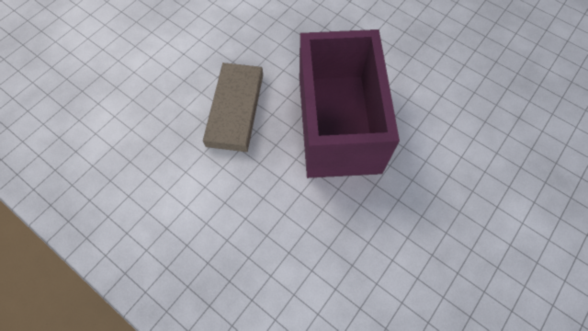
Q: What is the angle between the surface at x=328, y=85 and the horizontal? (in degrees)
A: 0
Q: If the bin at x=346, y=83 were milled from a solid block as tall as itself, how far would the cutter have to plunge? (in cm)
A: 5
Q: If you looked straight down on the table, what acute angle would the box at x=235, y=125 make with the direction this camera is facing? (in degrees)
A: 8
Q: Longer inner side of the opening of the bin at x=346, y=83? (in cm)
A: 8
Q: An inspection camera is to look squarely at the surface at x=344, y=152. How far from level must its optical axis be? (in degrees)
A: 0
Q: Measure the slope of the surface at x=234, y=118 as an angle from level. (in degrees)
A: 0
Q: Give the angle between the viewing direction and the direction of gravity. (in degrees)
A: 24
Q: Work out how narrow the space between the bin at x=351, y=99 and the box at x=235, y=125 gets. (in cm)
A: 3
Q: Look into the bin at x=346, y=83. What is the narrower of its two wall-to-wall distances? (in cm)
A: 4
